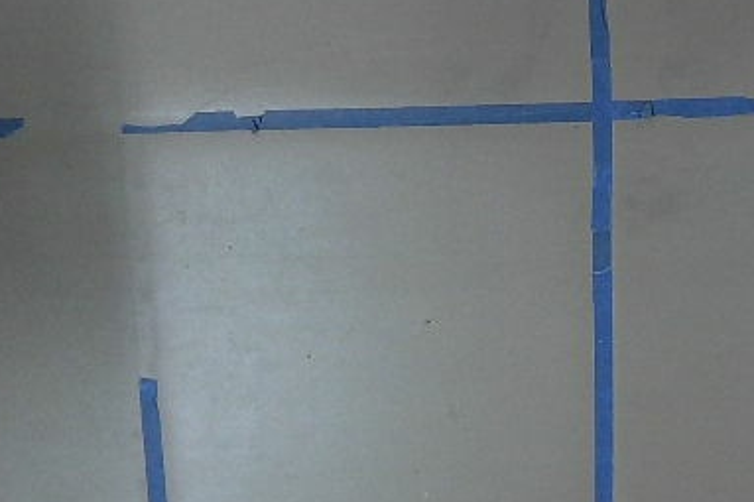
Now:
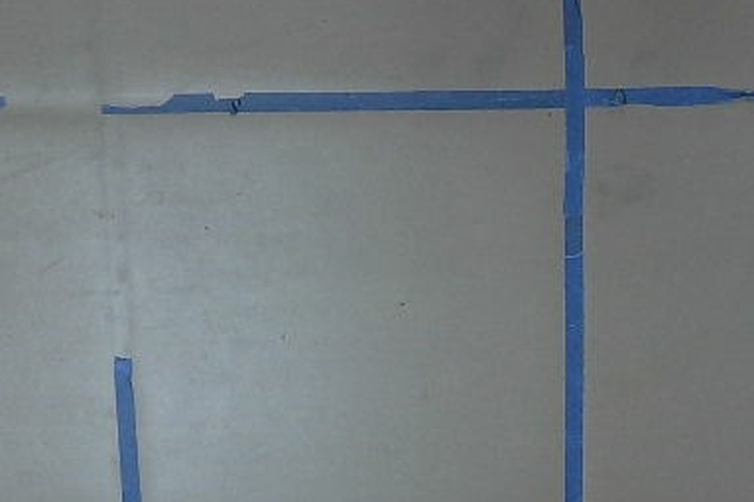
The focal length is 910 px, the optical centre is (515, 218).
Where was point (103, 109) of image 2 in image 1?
[123, 128]
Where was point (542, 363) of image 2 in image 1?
[571, 380]
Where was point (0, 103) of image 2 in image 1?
[20, 124]
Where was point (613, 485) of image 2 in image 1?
out of view
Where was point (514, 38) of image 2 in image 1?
[539, 50]
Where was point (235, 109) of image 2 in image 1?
[256, 126]
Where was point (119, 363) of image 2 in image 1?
[143, 383]
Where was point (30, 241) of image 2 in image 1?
[53, 262]
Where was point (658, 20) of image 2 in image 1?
[687, 30]
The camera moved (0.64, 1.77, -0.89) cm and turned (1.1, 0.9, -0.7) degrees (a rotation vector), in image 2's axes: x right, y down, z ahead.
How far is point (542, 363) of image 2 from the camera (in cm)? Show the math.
Match in image 1: (571, 380)
Lens distortion: small
Without the rotation = (571, 380) rotated by (-1.1, -0.9, 0.7) degrees = (555, 399)
Disparity in y = 399 - 363 = 36 px
Pixels from centre = 399 - 218 = 181 px
Depth = (focal length × move down - pixels from centre × move ahead) / disparity = (910 × 1.77 - 181 × (-0.89)) / 36 = (1610.7 - (-161.09)) / 36 = 1771.79 / 36 = 49.2 cm
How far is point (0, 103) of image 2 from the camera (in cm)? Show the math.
Match in image 1: (20, 124)
Lens distortion: small
Without the rotation = (20, 124) rotated by (-1.1, -0.9, 0.7) degrees = (3, 135)
Disparity in y = 135 - 103 = 32 px
Pixels from centre = 135 - 218 = -83 px
Depth = (focal length × move down - pixels from centre × move ahead) / disparity = (910 × 1.77 - (-83) × (-0.89)) / 32 = (1610.7 - 73.87) / 32 = 1536.83 / 32 = 48.0 cm
